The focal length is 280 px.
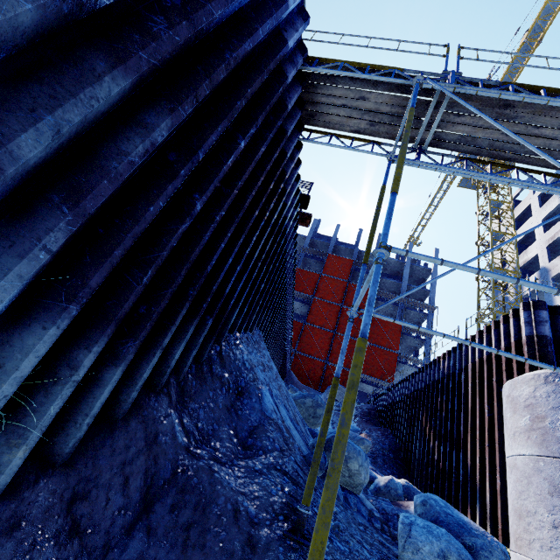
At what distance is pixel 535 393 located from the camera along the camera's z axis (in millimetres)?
5406

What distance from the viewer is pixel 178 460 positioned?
3217 millimetres

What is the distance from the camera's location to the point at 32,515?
2068 millimetres

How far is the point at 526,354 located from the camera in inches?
328

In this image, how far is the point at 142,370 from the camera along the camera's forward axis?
328cm

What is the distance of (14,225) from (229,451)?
11.9ft

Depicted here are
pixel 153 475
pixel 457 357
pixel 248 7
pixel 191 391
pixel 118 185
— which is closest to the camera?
pixel 118 185

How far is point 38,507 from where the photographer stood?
2123mm

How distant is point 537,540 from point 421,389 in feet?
37.8

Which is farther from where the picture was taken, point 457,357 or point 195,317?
point 457,357

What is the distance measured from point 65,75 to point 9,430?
243 centimetres

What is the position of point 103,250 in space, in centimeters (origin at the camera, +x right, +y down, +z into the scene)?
(-145, -24, 230)

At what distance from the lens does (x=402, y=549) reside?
3.69 metres

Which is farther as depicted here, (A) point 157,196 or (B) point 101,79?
(A) point 157,196

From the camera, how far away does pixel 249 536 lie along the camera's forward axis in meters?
2.74

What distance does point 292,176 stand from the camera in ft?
24.0

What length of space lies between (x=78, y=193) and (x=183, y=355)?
9.71ft

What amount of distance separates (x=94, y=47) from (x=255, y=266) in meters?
4.80

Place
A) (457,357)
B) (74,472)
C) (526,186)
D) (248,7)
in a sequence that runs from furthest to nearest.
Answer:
(457,357) → (526,186) → (248,7) → (74,472)

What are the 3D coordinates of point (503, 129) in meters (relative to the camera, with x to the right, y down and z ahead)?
(3.20, -2.15, 4.00)

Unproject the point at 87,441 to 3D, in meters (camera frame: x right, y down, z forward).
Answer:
(-1.87, 1.57, 2.71)

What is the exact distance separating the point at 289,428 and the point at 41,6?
6.05 m

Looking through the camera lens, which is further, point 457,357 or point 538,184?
point 457,357
